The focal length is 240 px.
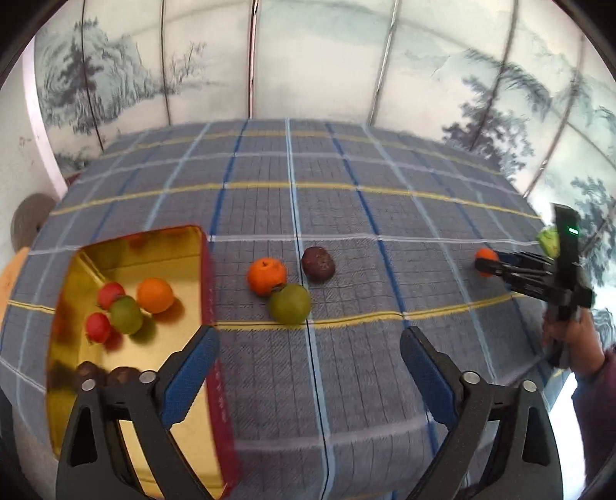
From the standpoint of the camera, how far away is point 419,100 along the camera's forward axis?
0.728 metres

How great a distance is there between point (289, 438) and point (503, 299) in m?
0.329

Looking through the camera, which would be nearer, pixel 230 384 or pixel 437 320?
pixel 230 384

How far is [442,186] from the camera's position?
417 millimetres

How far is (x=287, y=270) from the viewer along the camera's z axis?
25.1 centimetres

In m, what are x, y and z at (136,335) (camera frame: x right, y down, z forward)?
(-0.171, 0.075, 0.180)

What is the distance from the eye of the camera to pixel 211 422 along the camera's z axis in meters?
0.112

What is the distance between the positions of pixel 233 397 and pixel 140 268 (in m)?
0.180

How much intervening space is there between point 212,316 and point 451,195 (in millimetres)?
462

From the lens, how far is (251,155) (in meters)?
0.399

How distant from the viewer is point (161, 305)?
0.616ft

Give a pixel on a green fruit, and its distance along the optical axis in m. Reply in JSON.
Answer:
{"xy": [290, 304], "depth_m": 0.196}

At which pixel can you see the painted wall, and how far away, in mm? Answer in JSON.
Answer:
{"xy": [308, 58], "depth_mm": 624}

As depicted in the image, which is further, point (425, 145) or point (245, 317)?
point (425, 145)

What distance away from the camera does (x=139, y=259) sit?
0.222 metres

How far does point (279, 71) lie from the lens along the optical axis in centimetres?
65.8

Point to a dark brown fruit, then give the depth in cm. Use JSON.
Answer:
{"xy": [318, 264], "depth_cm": 23.2}

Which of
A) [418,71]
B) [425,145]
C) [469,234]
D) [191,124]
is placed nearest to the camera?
[469,234]

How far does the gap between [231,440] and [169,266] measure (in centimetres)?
19.0

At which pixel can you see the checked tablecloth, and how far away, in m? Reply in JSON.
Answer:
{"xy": [347, 385], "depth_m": 0.182}

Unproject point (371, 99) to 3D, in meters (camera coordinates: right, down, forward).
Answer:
(0.251, -0.649, 0.771)
